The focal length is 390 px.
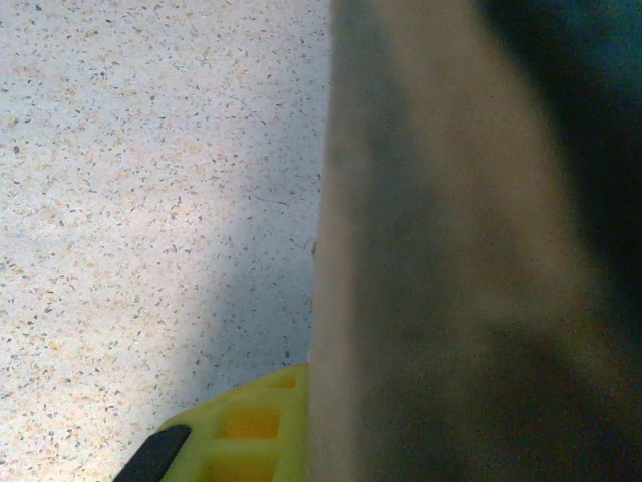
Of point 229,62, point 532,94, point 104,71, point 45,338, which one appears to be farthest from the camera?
point 229,62

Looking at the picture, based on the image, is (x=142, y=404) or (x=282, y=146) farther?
(x=282, y=146)

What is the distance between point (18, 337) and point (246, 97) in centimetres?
22.9

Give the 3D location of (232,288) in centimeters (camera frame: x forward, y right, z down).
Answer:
(28.7, -6.5, 3.5)

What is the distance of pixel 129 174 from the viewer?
0.278 metres

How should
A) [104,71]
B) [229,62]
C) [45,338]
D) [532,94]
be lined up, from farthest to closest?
[229,62], [104,71], [45,338], [532,94]

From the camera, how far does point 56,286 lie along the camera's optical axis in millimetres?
255

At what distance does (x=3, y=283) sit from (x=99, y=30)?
0.624 feet

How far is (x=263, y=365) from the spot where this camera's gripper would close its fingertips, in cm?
20.6

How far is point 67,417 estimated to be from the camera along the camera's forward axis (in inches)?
9.73

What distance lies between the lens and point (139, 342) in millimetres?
265

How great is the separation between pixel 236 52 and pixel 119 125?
4.24 inches

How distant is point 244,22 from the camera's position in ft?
1.044

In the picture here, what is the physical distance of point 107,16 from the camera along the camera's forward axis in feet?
0.944

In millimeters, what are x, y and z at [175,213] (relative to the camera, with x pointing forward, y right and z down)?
(283, -106, -20)

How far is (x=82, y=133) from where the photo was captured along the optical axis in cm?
27.2

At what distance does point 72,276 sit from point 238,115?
165 mm

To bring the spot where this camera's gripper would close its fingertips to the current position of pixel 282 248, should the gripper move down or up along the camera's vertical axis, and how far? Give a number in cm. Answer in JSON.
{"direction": "up", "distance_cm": 2.8}

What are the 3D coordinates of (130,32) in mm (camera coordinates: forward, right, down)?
(291, -143, -156)

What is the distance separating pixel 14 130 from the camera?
10.25 inches

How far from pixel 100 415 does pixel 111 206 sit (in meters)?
0.139

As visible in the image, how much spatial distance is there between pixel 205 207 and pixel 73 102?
0.116 meters

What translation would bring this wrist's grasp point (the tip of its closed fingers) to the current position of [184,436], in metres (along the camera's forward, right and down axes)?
(-0.033, -0.022, -0.004)

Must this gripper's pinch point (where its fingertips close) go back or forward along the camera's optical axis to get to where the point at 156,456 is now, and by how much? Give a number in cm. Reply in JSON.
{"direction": "back", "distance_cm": 3.7}

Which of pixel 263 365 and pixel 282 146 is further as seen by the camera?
pixel 282 146

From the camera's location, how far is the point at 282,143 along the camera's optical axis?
0.314 metres

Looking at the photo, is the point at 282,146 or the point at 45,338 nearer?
the point at 45,338
